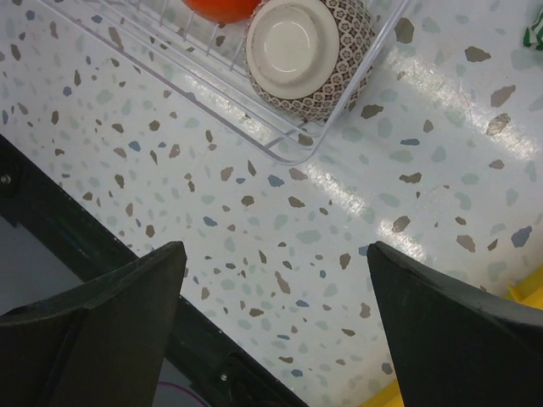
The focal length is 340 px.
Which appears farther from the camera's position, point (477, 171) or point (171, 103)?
point (171, 103)

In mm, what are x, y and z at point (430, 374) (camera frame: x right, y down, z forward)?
(41, 45, 90)

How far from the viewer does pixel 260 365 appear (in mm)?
447

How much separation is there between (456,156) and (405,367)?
24.4 centimetres

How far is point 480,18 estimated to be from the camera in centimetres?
26.4

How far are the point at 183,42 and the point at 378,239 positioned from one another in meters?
0.295

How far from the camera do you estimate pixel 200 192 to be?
403 mm

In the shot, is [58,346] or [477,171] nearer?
[58,346]

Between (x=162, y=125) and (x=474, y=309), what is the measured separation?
38.8cm

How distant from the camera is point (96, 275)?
1.649 feet

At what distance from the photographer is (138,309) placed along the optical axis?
0.102 m

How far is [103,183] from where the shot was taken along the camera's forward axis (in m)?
0.453

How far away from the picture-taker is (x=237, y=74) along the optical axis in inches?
13.34

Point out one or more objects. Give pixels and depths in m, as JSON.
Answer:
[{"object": "rack", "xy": [234, 114], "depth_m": 0.360}]

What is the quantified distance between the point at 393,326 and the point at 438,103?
0.240 metres

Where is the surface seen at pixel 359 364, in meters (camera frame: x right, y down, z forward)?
(0.096, 0.184, 0.393)

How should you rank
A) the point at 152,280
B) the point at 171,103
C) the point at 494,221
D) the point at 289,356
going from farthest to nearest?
the point at 289,356 → the point at 171,103 → the point at 494,221 → the point at 152,280

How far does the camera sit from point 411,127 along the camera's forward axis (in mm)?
304
